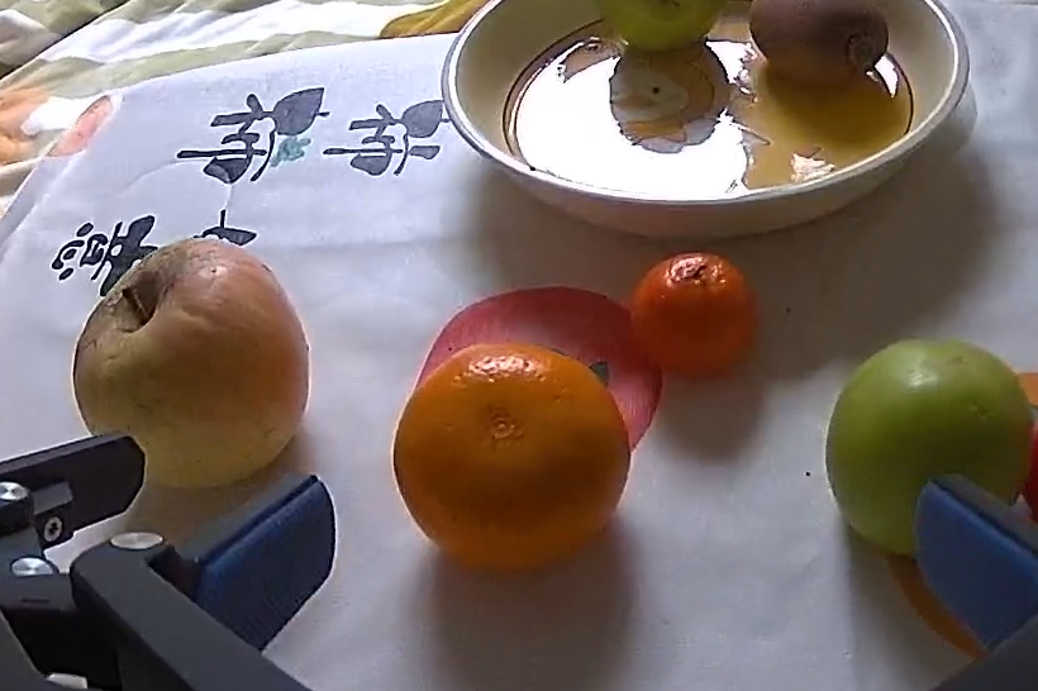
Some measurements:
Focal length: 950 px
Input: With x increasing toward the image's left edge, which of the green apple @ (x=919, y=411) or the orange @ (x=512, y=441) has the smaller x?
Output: the green apple
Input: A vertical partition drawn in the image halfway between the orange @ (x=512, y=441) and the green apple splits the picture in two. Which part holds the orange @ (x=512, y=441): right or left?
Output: left
